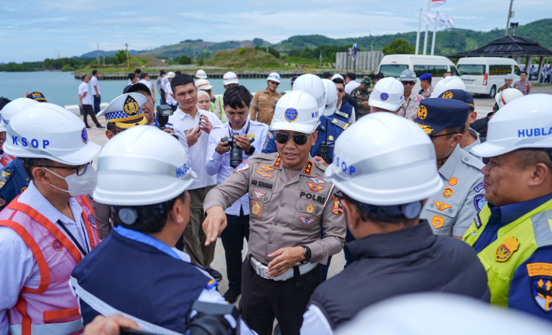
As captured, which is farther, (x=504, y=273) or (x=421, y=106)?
(x=421, y=106)

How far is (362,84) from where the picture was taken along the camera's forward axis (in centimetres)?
820

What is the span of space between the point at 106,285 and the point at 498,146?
1860 millimetres

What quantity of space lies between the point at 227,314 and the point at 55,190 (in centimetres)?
141

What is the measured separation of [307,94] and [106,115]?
179 centimetres

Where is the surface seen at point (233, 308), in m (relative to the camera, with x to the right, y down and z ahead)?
(-0.14, 0.47, 1.05)

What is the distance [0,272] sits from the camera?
149cm

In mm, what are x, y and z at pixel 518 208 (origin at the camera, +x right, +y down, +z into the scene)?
(1170, 198, 1511)

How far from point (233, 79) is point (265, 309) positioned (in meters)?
6.76

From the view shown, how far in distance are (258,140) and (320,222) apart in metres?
1.60

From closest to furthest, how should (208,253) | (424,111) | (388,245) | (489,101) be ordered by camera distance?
(388,245) < (424,111) < (208,253) < (489,101)

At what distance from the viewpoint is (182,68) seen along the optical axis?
218 feet

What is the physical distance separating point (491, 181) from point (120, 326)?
180 centimetres

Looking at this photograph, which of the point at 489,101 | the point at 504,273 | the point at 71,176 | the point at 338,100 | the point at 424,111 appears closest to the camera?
the point at 504,273

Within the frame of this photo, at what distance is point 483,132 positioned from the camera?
4.56 metres

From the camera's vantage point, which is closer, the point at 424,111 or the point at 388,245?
the point at 388,245

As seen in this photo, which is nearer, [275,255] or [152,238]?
[152,238]

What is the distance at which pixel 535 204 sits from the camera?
1469 mm

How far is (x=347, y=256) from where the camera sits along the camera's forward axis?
11.8ft

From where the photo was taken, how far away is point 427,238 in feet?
3.76

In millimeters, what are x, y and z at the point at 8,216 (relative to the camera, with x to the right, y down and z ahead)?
(-1365, 250, 1598)

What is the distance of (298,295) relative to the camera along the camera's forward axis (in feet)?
7.25

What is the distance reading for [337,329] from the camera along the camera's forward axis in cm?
101
